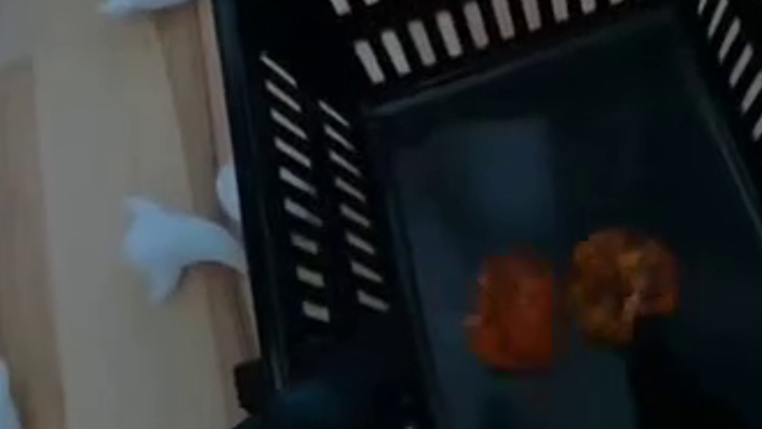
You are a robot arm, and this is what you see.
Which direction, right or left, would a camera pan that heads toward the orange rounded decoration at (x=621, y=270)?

right

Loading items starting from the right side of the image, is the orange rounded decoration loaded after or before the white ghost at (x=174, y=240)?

before

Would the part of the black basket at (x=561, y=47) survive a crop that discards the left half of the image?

yes

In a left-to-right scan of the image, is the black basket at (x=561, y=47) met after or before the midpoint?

after

